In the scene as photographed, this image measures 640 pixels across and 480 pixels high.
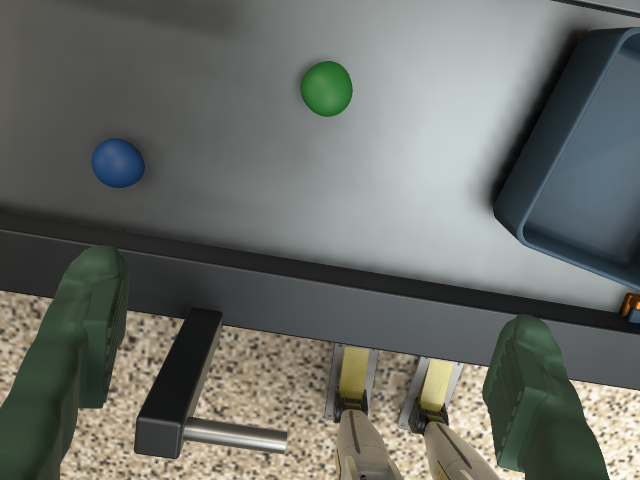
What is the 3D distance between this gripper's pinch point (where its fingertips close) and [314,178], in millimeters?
174

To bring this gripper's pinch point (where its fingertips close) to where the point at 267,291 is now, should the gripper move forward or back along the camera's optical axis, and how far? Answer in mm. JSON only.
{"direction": "forward", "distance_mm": 153}

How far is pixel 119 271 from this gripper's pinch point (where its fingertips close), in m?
0.061

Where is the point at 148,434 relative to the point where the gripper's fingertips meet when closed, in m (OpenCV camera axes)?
(-0.071, 0.055, 0.060)

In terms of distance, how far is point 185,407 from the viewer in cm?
24.3

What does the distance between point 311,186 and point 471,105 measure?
10.6 centimetres

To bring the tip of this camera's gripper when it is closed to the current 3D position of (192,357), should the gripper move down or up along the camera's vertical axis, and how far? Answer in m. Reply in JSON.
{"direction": "down", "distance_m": 0.032}

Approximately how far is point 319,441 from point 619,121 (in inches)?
49.02

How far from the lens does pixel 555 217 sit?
1.120 feet

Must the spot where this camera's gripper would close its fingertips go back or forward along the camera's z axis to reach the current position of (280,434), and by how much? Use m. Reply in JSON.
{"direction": "forward", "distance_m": 0.071}

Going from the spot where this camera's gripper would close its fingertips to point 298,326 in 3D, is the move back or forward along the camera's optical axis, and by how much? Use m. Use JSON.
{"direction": "forward", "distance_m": 0.161}

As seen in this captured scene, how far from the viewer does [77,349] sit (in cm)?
12.5

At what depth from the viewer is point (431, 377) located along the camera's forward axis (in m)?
1.306

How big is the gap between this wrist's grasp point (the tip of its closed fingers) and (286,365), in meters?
1.194

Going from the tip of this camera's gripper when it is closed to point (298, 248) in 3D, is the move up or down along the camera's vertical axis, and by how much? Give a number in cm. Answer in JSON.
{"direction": "up", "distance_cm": 2.2}

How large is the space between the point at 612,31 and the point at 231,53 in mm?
201

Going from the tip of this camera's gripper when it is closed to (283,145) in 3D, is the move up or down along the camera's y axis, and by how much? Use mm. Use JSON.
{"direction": "up", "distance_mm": 84}

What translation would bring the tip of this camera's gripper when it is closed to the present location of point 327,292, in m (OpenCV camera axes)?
(0.007, 0.004, 0.153)

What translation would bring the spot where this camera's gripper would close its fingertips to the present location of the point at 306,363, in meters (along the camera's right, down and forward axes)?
(-0.031, 0.271, 1.157)

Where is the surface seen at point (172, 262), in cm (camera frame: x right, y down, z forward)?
(-8.6, 1.3, 32.1)
